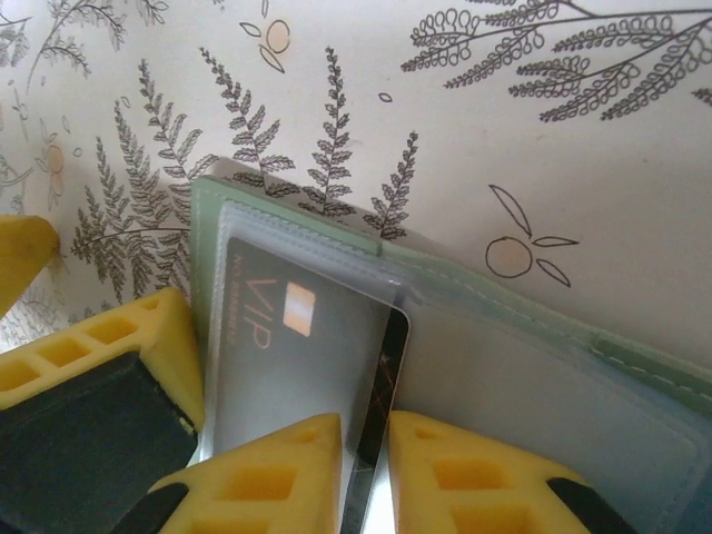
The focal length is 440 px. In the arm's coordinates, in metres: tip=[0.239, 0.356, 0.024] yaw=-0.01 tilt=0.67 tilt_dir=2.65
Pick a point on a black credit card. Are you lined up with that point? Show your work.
Black credit card: pixel (278, 334)
Going straight down, the gripper lands at: (382, 418)
Offset right in the picture ≈ -0.030 m
Offset up in the picture ≈ 0.015 m
Picture right, in the arm's axes = (cos(yaw), sin(yaw)) = (cos(-0.01), sin(-0.01)) = (1.000, -0.010)
Picture up, in the arm's axes = (-sin(yaw), cos(yaw)) = (0.010, 1.000)
Move = offset right · picture right + offset up · picture up = -0.030 · (1.000, -0.010) + 0.015 · (0.010, 1.000) = (-0.030, 0.015) m
Target = tip + move = (0.239, 0.356) + (-0.030, 0.015) = (0.209, 0.371) m
Distance to move = √((-0.030)² + 0.015²) = 0.034 m
Lined up (within 0.02 m)? 0.034 ≥ 0.02, so no
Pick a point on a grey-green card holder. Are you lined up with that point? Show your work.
Grey-green card holder: pixel (490, 292)
Going straight down, the gripper lands at: (382, 418)
Offset right in the picture ≈ 0.024 m
Offset up in the picture ≈ 0.031 m
Picture right, in the arm's axes = (cos(yaw), sin(yaw)) = (cos(-0.01), sin(-0.01)) = (1.000, -0.010)
Picture up, in the arm's axes = (-sin(yaw), cos(yaw)) = (0.010, 1.000)
Move = offset right · picture right + offset up · picture up = 0.024 · (1.000, -0.010) + 0.031 · (0.010, 1.000) = (0.024, 0.031) m
Target = tip + move = (0.239, 0.356) + (0.024, 0.031) = (0.263, 0.387) m
Distance to move = √(0.024² + 0.031²) = 0.039 m
Lined up (within 0.02 m)? 0.039 ≥ 0.02, so no
